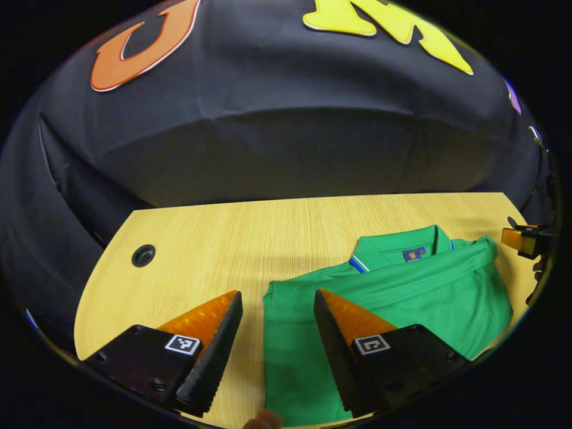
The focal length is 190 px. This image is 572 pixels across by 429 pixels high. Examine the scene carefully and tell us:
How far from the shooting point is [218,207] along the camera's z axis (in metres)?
0.353

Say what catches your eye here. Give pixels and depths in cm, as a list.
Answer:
- tabletop (236, 238): 28.6 cm
- green shirt (379, 298): 17.6 cm
- collar (397, 247): 23.0 cm

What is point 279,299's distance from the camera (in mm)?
195

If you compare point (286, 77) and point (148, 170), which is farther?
point (148, 170)

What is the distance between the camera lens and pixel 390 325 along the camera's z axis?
0.258 feet

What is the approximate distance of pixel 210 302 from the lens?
11.6 centimetres

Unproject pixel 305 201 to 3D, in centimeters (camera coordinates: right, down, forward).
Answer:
(3.5, -2.8, 34.4)

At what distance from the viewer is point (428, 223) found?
0.877ft

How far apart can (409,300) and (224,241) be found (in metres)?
0.274

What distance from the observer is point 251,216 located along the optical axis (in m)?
0.323

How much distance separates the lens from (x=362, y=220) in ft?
0.962

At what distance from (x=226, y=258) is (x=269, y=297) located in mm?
95

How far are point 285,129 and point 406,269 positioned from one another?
26.3cm

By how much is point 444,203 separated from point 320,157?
0.293 meters

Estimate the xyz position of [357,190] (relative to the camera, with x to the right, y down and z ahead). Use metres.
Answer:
(0.130, -0.050, 0.329)

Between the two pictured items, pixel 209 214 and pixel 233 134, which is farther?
pixel 209 214

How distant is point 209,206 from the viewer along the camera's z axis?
358 mm
